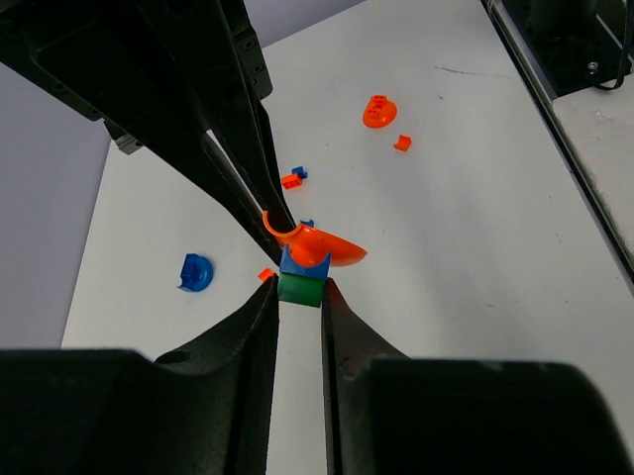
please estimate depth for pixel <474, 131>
about 44.9 centimeters
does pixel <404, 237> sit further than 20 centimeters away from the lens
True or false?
true
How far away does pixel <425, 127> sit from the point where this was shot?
about 47.9 centimeters
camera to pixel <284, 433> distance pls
about 38.5 centimeters
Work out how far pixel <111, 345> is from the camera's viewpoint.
about 52.7 centimeters
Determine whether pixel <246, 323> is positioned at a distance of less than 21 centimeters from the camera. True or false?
true
